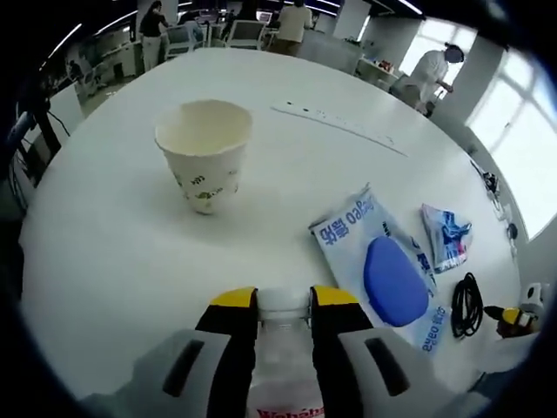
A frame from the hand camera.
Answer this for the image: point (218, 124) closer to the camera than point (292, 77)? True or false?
true

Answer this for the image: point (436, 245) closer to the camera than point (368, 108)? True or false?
true

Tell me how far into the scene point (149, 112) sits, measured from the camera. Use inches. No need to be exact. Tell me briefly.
Measured from the camera, point (149, 112) is 9 in away.

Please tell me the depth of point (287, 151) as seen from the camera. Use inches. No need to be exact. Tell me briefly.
Along the camera's viewing axis, point (287, 151) is 9 in out.

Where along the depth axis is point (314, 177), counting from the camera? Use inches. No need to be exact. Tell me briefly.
Seen from the camera, point (314, 177) lies at a depth of 9 in.

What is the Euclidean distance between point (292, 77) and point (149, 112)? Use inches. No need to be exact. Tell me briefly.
Taking depth into account, point (292, 77) and point (149, 112) are 15 in apart.

